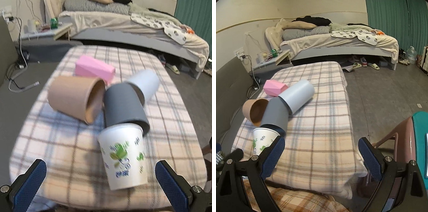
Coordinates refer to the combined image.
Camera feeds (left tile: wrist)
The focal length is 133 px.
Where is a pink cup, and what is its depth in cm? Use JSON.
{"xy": [94, 69], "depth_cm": 31.5}
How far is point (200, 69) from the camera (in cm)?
133.5
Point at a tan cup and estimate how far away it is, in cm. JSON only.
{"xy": [75, 98], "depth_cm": 21.1}
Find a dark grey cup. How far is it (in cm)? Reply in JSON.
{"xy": [123, 107], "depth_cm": 20.5}
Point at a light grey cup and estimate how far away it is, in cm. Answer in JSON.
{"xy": [145, 83], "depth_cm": 25.7}
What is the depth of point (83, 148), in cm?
22.9
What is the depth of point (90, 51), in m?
0.49
